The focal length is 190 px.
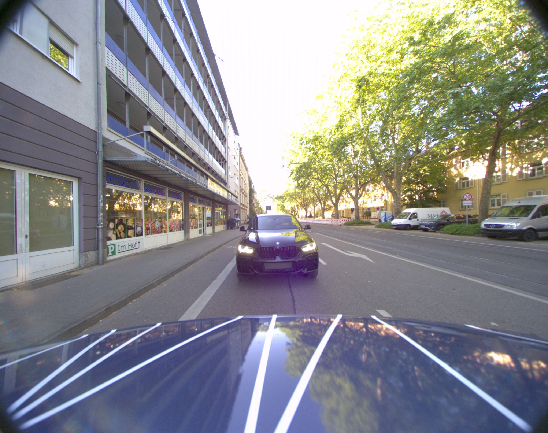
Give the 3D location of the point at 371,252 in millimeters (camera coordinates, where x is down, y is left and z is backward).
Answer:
(1528, -4316, -8577)

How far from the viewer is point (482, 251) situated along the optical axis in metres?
8.26

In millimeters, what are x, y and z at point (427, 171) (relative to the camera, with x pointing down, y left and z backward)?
(-7174, -23243, -29335)

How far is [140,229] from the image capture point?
7.79 metres

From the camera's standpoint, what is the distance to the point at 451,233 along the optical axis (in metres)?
15.1

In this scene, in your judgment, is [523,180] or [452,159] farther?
[452,159]

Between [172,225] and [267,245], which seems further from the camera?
[172,225]

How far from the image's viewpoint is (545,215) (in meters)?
10.9

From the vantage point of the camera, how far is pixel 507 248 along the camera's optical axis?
9.03 metres

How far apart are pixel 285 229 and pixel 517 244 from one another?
14135 mm

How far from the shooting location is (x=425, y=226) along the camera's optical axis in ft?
57.9

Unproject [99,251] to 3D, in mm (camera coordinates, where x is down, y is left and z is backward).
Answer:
(938, 5083, -5558)

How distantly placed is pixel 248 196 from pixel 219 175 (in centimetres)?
3362

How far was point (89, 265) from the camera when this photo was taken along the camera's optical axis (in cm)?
539

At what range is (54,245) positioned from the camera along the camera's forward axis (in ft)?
15.3

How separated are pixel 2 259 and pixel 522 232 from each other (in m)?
20.3

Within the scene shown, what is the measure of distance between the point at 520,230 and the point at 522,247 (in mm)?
1885

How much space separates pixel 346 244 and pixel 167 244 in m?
9.72

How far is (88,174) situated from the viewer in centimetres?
538

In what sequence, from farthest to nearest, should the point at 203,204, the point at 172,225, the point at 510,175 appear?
the point at 510,175 > the point at 203,204 > the point at 172,225

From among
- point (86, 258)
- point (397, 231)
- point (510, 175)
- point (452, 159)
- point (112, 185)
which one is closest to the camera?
point (86, 258)

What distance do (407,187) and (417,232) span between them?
54.3 ft

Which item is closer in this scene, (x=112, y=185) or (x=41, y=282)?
(x=41, y=282)
